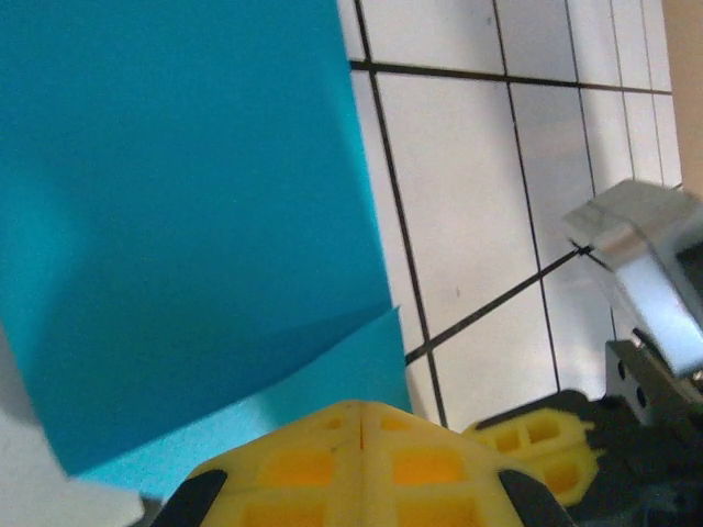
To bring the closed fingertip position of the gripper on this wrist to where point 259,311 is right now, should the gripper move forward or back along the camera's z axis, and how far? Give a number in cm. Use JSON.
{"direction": "forward", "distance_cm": 1.8}

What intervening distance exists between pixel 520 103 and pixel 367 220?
0.132 m

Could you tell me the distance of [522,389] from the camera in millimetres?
206

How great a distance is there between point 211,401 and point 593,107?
313 millimetres

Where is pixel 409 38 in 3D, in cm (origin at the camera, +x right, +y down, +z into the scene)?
(2.2, -8.5, 16.1)

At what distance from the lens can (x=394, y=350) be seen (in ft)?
0.478

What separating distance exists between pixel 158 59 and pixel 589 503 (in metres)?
0.147

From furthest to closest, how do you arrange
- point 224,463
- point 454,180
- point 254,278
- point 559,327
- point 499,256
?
point 559,327
point 499,256
point 454,180
point 254,278
point 224,463

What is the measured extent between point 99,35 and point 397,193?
0.096 metres

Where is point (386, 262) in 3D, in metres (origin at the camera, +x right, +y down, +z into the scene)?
(0.012, -0.001, 0.146)

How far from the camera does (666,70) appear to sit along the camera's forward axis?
459 millimetres

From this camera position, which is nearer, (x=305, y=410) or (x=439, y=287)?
(x=305, y=410)

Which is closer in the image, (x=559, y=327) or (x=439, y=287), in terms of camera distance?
(x=439, y=287)

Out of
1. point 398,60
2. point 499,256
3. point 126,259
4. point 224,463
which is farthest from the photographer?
point 499,256

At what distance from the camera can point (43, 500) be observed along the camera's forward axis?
0.080 meters

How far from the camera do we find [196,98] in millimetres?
103

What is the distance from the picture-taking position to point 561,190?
0.250 metres

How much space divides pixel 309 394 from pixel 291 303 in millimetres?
26

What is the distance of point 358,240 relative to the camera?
0.137 m

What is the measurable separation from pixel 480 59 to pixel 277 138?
0.125m

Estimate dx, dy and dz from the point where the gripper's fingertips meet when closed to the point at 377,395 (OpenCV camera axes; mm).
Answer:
(7, 7, 45)

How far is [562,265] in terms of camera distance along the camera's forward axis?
9.69 inches

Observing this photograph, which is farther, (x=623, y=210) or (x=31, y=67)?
(x=623, y=210)

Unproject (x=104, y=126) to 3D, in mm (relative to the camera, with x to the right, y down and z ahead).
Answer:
(-51, -29, 89)

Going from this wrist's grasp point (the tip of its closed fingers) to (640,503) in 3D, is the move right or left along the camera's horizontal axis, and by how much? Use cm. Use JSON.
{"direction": "right", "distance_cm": 6.8}

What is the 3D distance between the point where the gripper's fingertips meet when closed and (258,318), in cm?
3.7

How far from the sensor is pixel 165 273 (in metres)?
0.096
